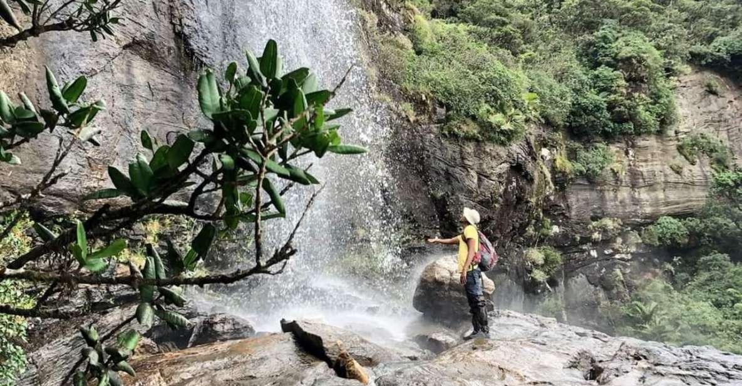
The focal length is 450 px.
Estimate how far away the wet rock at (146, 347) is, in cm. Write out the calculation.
Opposite edges: (134, 350), (159, 350)
Actual span ≈ 29.0 cm
Apparent span = 159 − 134 = 25 px
Distance = focal length × actual span ÷ apparent span = 450 × 29.0 ÷ 25 = 522.0 cm
